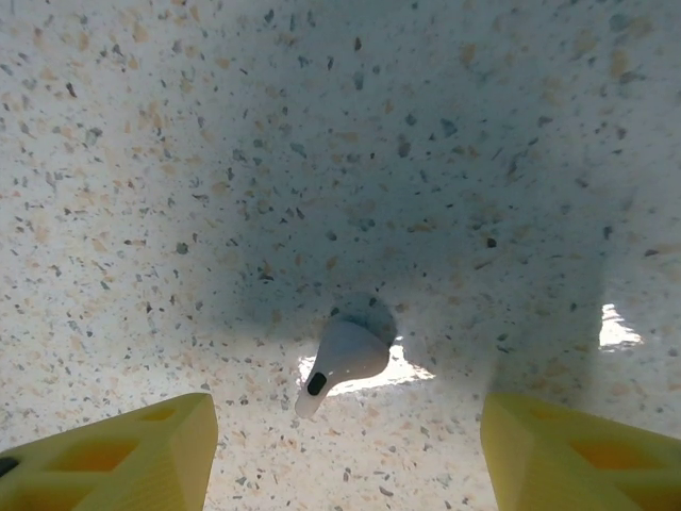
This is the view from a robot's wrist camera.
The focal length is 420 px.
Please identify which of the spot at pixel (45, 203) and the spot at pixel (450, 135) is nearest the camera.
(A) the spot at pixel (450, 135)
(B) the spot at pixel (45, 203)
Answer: (A)
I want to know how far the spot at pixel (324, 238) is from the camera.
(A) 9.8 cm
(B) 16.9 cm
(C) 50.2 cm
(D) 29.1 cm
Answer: (A)
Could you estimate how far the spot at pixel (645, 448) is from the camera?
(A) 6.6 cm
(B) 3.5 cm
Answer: (A)
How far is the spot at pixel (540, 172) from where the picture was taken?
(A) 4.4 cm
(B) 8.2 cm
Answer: (B)
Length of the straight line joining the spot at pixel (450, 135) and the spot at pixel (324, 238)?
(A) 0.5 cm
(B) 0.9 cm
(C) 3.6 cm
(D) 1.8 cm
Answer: (C)
